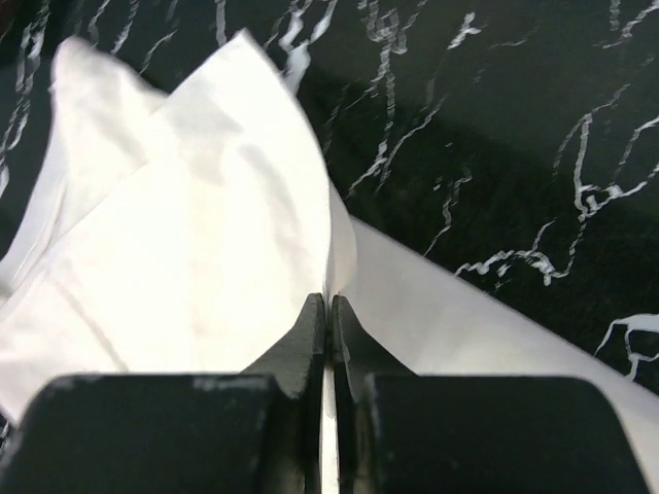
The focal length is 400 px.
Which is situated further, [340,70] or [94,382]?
[340,70]

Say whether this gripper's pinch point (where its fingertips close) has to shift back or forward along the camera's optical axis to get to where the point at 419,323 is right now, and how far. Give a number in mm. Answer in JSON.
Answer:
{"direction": "forward", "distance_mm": 29}

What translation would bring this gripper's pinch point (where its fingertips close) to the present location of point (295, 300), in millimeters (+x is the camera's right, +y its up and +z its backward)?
(-17, -4, -47)

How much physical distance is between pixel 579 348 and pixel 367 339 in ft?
0.363

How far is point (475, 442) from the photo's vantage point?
0.031 metres

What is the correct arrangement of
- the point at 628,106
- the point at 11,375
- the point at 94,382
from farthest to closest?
the point at 11,375 → the point at 628,106 → the point at 94,382

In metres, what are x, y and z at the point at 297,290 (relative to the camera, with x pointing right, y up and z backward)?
(-0.018, -0.019, -0.194)

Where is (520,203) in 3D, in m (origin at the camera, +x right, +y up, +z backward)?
(0.078, 0.020, -0.168)

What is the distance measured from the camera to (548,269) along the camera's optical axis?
0.165 m

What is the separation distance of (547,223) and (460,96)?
0.066 metres

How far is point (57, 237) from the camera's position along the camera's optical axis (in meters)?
0.264

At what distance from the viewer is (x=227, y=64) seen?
20.4cm

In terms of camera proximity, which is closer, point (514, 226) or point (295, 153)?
point (514, 226)

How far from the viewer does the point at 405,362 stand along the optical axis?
18.1 cm

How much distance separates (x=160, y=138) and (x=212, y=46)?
0.191ft

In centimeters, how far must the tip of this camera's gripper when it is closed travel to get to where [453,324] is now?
6.0

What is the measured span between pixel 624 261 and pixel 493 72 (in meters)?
0.093

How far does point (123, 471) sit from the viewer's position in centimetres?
3.0

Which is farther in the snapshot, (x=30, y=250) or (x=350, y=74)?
(x=30, y=250)

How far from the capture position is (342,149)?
7.69 inches

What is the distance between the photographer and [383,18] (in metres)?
0.186

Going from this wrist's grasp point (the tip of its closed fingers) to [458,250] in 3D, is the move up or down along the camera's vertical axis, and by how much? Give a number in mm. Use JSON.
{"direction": "up", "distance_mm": 20}

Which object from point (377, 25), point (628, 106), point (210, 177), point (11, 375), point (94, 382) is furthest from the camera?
point (11, 375)

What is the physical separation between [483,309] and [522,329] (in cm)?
1.7

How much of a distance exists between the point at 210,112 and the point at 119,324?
0.135 meters

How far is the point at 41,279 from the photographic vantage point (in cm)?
25.4

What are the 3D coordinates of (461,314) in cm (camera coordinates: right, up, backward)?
(5.5, -2.7, -17.3)
